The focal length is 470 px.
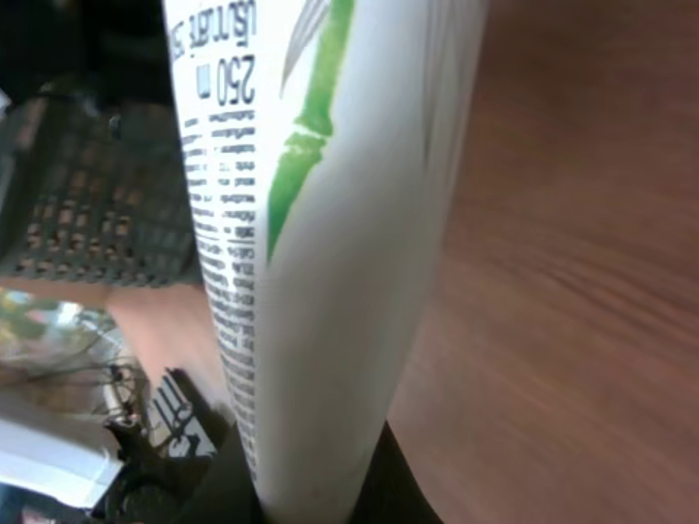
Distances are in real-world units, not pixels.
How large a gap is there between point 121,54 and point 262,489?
1.166 ft

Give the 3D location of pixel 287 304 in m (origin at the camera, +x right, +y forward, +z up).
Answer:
(-0.008, 0.062, -0.006)

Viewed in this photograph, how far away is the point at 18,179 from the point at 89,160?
74mm

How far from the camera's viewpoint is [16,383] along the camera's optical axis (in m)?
2.27

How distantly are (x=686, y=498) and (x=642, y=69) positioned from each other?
28.0 cm

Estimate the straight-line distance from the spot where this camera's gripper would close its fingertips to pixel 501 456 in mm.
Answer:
306

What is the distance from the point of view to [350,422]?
6.7 centimetres

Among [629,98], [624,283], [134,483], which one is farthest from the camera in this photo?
[134,483]

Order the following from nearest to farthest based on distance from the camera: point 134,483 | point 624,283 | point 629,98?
point 624,283 → point 629,98 → point 134,483

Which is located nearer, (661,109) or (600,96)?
(661,109)

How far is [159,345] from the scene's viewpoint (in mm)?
724

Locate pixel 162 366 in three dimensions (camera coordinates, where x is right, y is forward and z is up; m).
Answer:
(-0.288, 0.702, -0.160)

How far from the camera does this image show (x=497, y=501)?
13.78 inches

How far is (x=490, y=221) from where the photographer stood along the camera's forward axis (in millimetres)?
404

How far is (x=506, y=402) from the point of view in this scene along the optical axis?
0.36 m

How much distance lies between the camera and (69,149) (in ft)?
1.57

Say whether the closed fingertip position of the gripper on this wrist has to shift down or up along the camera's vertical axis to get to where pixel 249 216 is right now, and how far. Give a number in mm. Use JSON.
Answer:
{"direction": "up", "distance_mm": 40}

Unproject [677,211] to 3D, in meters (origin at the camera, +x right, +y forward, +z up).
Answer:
(0.208, 0.321, 0.032)

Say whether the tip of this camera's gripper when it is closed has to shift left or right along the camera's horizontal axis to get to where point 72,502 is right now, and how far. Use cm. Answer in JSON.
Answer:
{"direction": "left", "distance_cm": 23.2}

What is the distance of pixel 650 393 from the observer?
30.8 cm

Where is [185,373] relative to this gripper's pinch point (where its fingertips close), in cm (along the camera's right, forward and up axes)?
(-22.5, 56.0, -12.5)

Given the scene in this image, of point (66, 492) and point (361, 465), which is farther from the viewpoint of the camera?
point (66, 492)

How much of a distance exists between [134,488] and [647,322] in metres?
0.43

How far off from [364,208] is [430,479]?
0.38 m

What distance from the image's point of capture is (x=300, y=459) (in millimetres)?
66

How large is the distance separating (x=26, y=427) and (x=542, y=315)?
1.344ft

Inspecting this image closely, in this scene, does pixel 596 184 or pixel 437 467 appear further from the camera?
pixel 437 467
